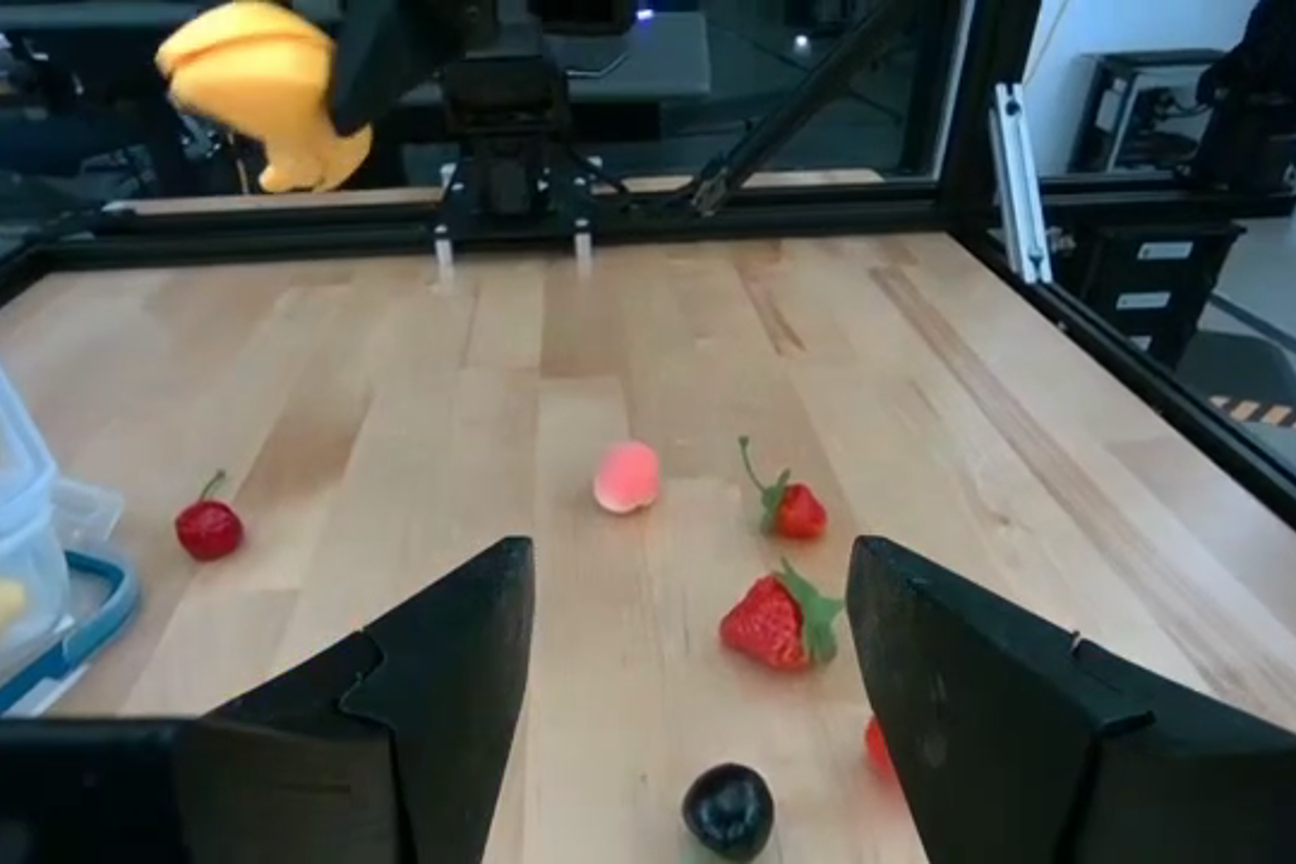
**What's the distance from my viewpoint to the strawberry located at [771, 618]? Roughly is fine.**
265 mm or so.

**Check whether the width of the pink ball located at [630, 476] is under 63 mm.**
Yes

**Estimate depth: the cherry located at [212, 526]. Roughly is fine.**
323 mm.

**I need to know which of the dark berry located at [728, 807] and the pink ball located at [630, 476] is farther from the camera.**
the pink ball

